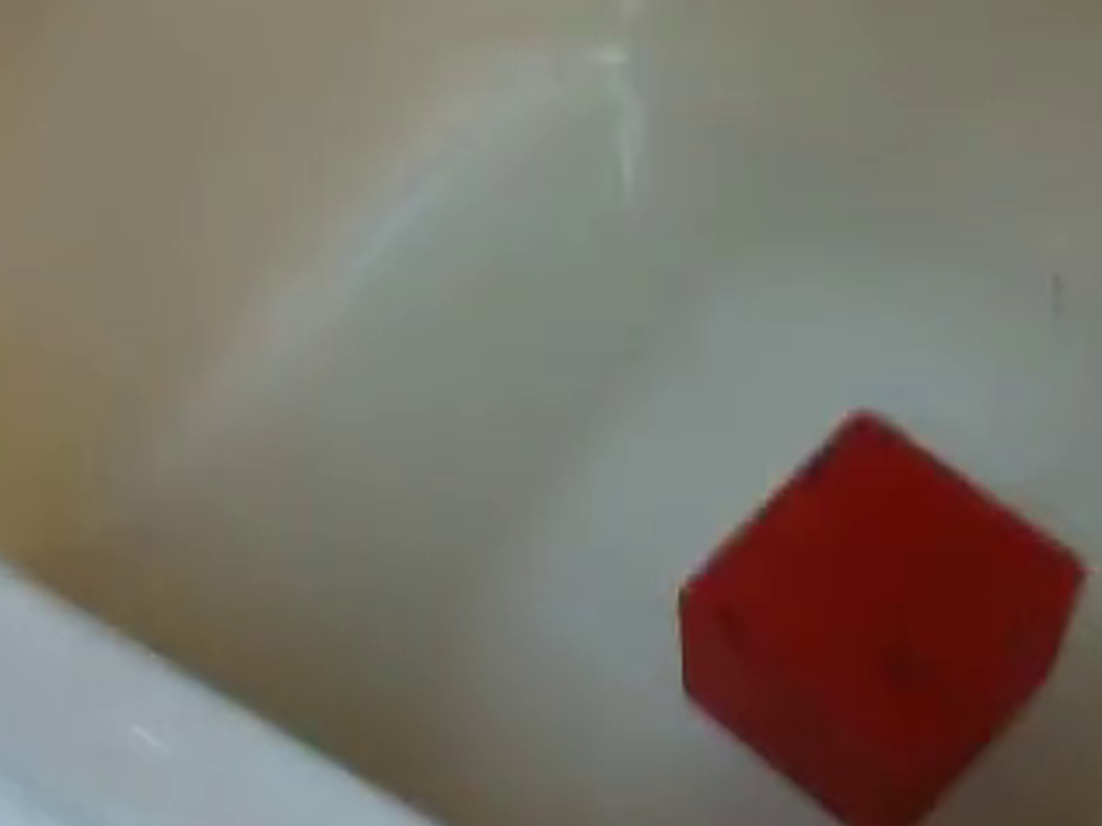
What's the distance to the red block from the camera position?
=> 35.5 cm
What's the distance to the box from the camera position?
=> 25.5 cm
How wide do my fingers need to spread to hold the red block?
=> 5.9 cm
